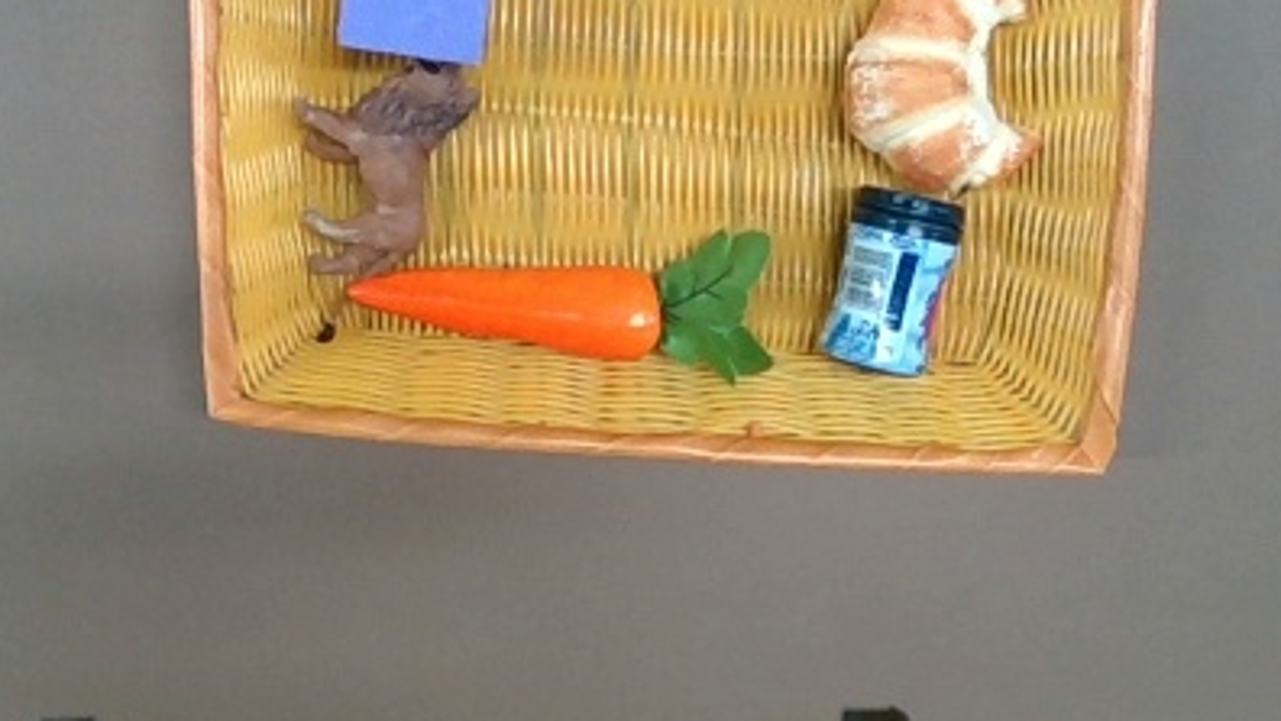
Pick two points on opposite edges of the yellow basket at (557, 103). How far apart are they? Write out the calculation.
True size ≈ 39.2 cm
Edge pixels: (196, 88), (1146, 128)
Size in pixels = √((1146 - 196)² + (128 - 88)²) = 951 px
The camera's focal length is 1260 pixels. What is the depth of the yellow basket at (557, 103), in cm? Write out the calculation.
Depth = focal length · true size / size in pixels = 1260 · 39.2 / 951 = 51.9 cm
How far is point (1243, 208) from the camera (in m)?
0.580
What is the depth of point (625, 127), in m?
0.577
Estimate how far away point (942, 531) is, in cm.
60.1
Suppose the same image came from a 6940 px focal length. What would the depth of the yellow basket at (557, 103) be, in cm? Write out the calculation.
Depth = focal length · true size / size in pixels = 6940 · 39.2 / 951 = 286.1 cm
